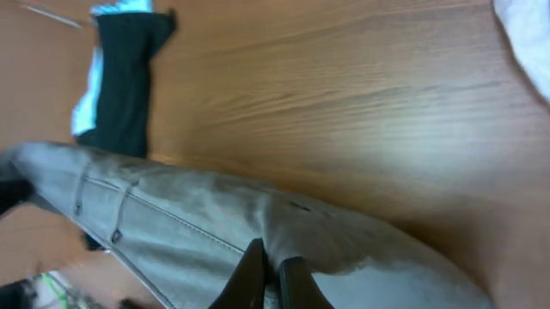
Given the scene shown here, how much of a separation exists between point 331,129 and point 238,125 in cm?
17.8

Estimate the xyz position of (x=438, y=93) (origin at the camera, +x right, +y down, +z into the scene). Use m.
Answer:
(0.203, -0.072, 0.337)

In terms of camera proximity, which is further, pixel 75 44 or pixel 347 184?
pixel 75 44

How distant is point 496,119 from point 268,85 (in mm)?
316

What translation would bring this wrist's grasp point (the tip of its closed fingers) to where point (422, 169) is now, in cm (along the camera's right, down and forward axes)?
(18.6, -1.5, 24.9)

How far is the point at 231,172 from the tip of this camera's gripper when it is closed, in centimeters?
42.5

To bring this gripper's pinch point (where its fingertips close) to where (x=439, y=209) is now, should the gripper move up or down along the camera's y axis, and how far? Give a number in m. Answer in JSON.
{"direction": "down", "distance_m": 0.032}

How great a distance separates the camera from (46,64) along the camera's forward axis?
84.8 centimetres

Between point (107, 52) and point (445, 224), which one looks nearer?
point (445, 224)

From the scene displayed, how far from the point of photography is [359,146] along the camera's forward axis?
1.272 feet

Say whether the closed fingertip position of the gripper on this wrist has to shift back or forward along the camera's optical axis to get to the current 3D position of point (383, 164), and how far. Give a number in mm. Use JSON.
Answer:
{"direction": "forward", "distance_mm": 275}

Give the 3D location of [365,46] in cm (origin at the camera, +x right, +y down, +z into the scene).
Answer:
(13.0, -14.9, 38.8)

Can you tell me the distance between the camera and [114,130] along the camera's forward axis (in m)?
0.68

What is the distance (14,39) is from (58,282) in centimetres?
75.8

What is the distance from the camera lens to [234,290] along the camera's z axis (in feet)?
0.20

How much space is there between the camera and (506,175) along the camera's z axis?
300 millimetres

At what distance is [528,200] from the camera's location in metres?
0.29

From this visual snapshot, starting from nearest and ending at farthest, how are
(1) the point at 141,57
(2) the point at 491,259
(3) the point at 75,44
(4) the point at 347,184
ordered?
1. (2) the point at 491,259
2. (4) the point at 347,184
3. (1) the point at 141,57
4. (3) the point at 75,44

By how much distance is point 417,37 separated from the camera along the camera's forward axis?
0.35 meters

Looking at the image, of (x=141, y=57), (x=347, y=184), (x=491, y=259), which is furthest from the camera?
(x=141, y=57)

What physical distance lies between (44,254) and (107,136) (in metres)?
0.50

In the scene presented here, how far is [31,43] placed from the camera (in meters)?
0.81

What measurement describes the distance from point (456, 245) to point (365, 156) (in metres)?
0.15

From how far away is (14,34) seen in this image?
0.78 meters

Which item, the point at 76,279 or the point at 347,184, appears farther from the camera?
the point at 76,279

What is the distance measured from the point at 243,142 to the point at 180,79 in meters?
0.23

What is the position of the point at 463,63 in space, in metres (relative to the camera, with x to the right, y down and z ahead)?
(0.225, -0.106, 0.324)
